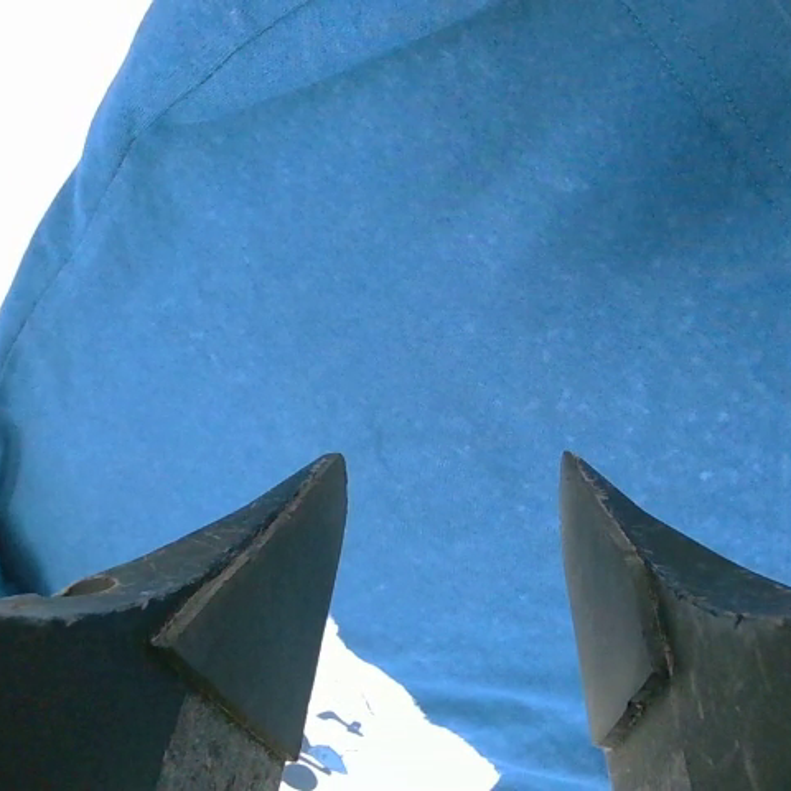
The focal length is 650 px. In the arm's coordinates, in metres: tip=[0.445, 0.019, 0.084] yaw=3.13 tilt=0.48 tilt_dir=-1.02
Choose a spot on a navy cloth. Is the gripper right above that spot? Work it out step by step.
Navy cloth: at (450, 243)
Spot straight below the gripper: (515, 356)
Offset right in the picture ~ -0.021 m
Offset up in the picture ~ 0.036 m
Picture right, in the arm's axes = (cos(yaw), sin(yaw)) = (cos(3.13), sin(3.13)) = (-1.000, 0.012)
Picture up, in the arm's axes = (-sin(yaw), cos(yaw)) = (-0.012, -1.000)
Move = offset right * picture right + offset up * picture up = -0.021 * (-1.000, 0.012) + 0.036 * (-0.012, -1.000) = (0.021, -0.036) m
Target = tip + move = (0.445, 0.019) + (0.021, -0.036) = (0.466, -0.017) m
Length of the move = sqrt(0.021**2 + (-0.036)**2) = 0.042 m
Lined up (within 0.02 m)? 0.042 >= 0.02, so no
